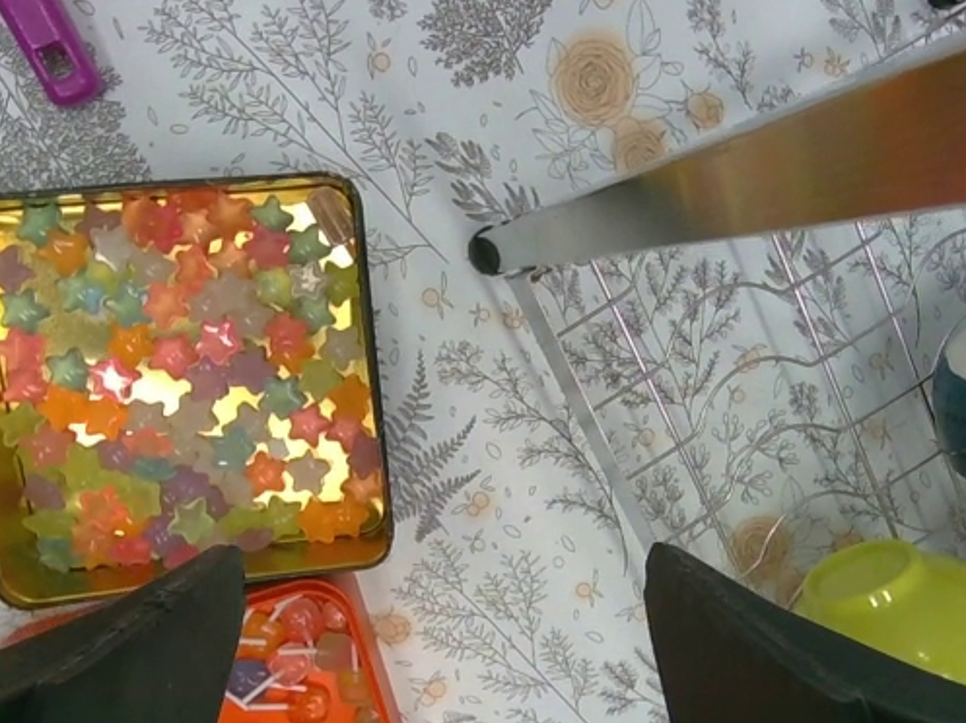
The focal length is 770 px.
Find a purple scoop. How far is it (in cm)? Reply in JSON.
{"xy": [59, 51], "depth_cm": 31.0}
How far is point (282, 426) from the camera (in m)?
0.368
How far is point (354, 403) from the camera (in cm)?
36.7
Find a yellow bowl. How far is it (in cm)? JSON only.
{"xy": [924, 609], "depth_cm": 32.5}
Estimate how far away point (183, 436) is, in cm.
35.8
